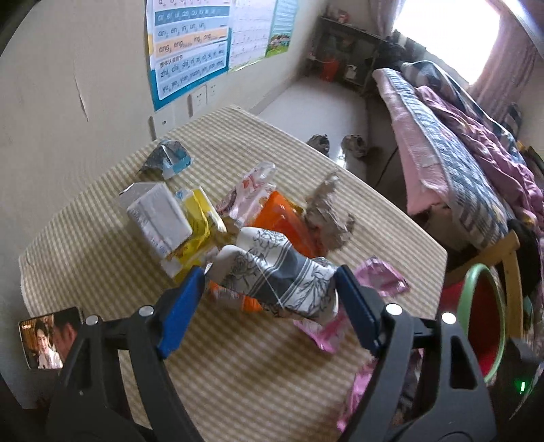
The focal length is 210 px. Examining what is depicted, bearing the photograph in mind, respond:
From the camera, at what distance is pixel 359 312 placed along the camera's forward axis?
8.1 centimetres

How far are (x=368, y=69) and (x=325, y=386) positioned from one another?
252.3cm

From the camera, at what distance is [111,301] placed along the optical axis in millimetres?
169

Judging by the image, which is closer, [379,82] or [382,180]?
[382,180]

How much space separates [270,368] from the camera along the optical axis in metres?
0.17

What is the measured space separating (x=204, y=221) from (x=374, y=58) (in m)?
2.38

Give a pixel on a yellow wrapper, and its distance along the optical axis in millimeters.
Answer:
[201, 218], 194 millimeters

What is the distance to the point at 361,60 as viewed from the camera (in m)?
1.69

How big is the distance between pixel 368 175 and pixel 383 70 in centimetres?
113.3

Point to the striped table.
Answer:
[238,374]

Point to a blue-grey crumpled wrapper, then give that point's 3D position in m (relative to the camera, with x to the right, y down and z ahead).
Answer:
[167,158], at (-0.142, -0.075, 0.255)

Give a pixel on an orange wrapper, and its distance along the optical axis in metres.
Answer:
[286, 221], 0.205 metres

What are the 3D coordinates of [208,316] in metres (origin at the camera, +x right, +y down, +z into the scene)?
(-0.063, 0.105, 0.189)

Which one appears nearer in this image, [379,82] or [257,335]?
[257,335]

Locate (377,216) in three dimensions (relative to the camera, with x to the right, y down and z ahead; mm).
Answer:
(168, 4, 300)

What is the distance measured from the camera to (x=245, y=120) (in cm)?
38.6

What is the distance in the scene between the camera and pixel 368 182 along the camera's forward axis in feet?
3.19

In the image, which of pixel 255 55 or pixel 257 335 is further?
pixel 255 55

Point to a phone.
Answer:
(51, 337)

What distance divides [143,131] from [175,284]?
1.544 feet

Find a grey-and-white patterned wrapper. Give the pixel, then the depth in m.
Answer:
[265,258], 0.116 m

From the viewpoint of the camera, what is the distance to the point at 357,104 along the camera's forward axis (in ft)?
5.45

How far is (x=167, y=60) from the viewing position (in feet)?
1.30
